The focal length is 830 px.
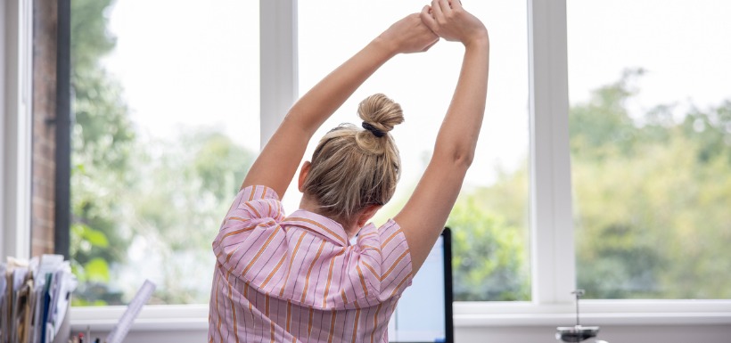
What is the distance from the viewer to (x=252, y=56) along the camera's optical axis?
2.70 m

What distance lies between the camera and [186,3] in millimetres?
2730

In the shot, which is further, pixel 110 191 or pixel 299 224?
pixel 110 191

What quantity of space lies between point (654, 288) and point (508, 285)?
0.46m

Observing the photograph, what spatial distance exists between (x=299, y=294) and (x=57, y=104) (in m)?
1.95

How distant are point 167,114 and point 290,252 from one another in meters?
1.76

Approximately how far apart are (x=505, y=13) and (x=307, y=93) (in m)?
1.59

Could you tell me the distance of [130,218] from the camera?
8.73 ft

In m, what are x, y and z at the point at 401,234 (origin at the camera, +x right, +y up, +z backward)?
(0.04, -0.08, -1.03)

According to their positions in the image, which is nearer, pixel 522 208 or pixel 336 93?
pixel 336 93

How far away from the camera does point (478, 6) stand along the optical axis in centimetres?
270

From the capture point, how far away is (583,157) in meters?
2.66

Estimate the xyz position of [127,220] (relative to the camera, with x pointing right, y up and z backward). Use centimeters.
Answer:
(-76, -16, -266)

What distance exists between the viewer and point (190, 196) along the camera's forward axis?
266 cm

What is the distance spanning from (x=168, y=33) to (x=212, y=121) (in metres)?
0.33

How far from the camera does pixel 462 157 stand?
41.9 inches

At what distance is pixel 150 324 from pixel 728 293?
1.80 meters

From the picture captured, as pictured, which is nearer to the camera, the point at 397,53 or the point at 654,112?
the point at 397,53

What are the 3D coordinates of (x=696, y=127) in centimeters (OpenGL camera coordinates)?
(107, 14, -268)

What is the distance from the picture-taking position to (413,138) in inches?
104

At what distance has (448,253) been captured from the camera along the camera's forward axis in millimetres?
2139
